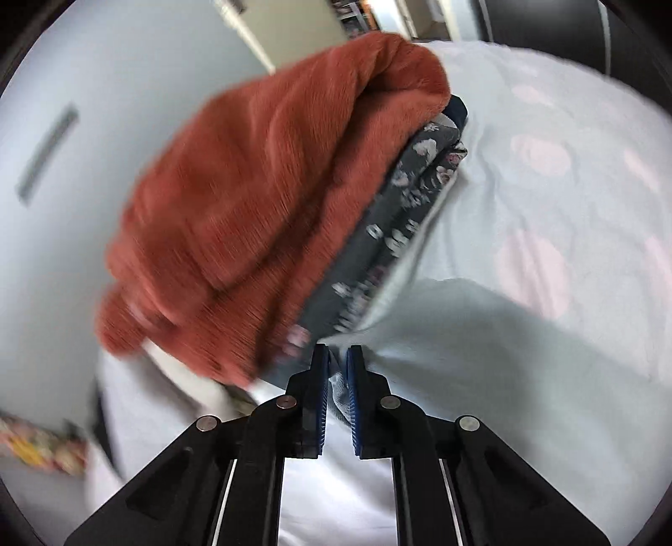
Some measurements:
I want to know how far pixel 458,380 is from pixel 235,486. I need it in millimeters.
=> approximately 153 millimeters
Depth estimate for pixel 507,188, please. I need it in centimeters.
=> approximately 19.4 centimeters
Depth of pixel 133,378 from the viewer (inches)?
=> approximately 7.2 inches
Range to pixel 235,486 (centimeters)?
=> approximately 4.3 centimeters
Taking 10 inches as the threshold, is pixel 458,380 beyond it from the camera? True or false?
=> false
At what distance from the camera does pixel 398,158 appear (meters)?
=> approximately 0.147 meters
